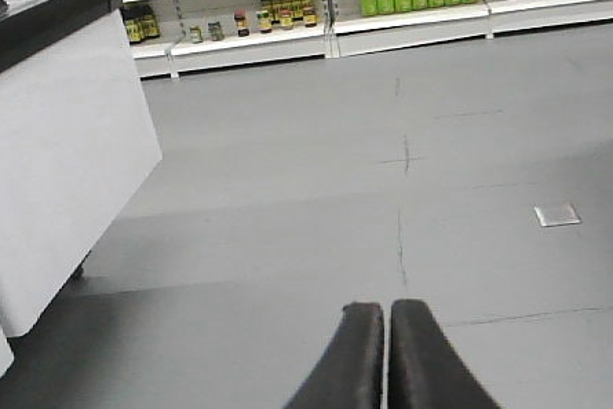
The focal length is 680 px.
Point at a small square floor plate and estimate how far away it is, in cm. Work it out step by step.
Position in the image: (559, 214)
Edges: (538, 216), (576, 212)
Size in the image = sqrt((576 - 538)**2 + (216 - 212)**2) = 38 px
True size ~ 11.3 cm
Distance from the camera = focal length * true size / size in the image = 680 * 11.3 / 38 = 202.2 cm
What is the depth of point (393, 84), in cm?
334.5
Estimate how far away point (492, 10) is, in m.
3.850
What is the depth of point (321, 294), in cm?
180.7
